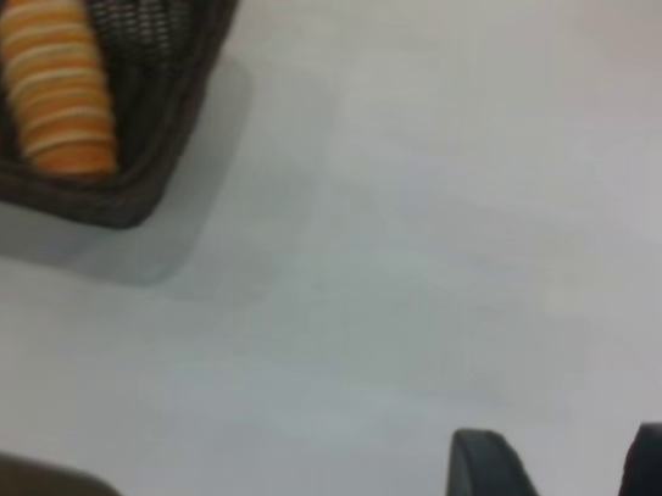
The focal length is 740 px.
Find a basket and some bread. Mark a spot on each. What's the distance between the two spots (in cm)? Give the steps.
Basket: pixel (156, 146), depth ~ 40.3 cm
Bread: pixel (59, 85), depth ~ 46.4 cm
Offset across the image ~ 8.5 cm
Depth offset = 46.4 - 40.3 = 6.1 cm
Straight-line distance = sqrt(offset across the image**2 + depth offset**2) = sqrt(8.5**2 + 6.1**2) = 10.5 cm
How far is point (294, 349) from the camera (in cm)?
45.1
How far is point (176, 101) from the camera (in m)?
0.41
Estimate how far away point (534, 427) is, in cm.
43.2
